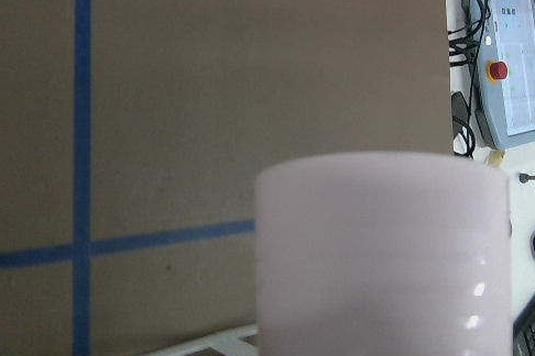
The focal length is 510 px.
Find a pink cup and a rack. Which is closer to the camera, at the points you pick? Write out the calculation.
Pink cup: at (384, 266), depth ≈ 10.9 cm
Rack: at (189, 352), depth ≈ 37.2 cm
Depths: 10.9 < 37.2
Closer: pink cup
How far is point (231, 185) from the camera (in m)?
0.399
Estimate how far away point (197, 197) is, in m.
0.378
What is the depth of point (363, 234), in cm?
11.1
